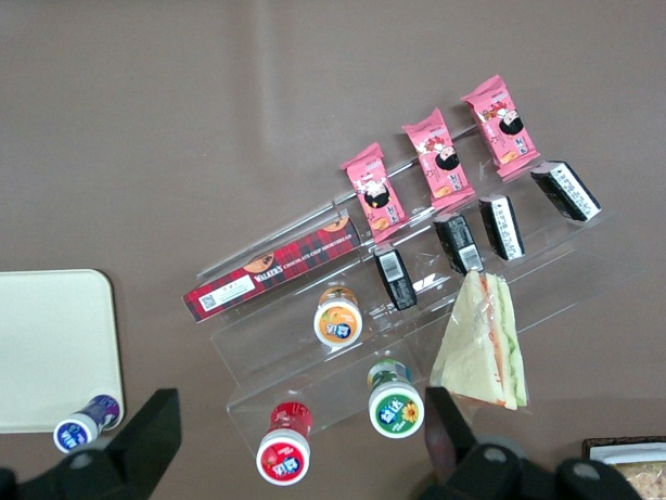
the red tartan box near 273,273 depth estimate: 53 cm
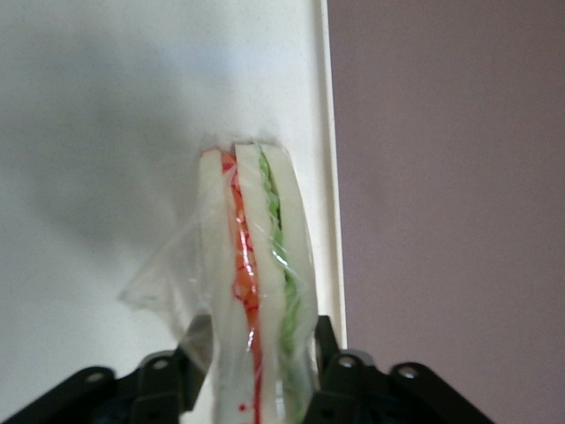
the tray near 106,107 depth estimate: 17 cm
